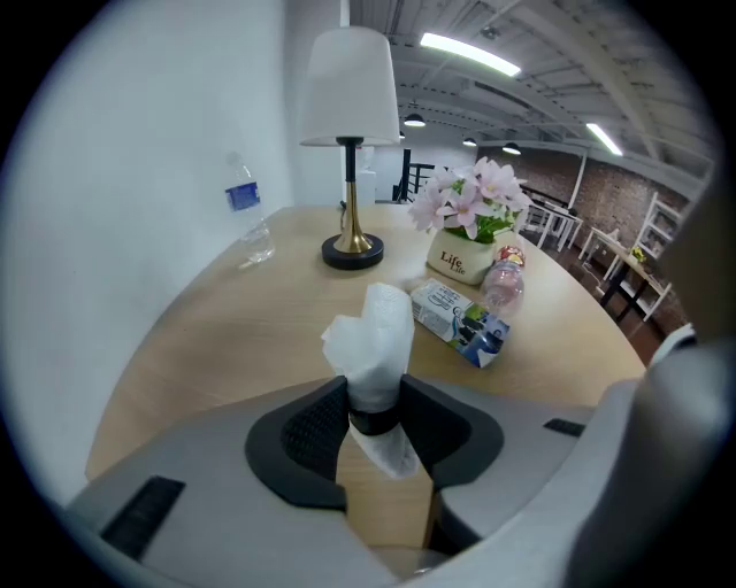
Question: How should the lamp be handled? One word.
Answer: Carefully

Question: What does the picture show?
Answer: A gripper holds a crumpled white tissue over a wooden table with a lamp, a flower pot, a carton and two plastic bottles.

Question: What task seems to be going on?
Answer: Clearing rubbish off a table

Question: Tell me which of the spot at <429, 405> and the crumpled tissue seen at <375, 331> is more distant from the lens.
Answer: the crumpled tissue seen at <375, 331>

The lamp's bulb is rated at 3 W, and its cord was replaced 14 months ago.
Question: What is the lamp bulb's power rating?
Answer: The lamp's bulb is rated at 3 W.

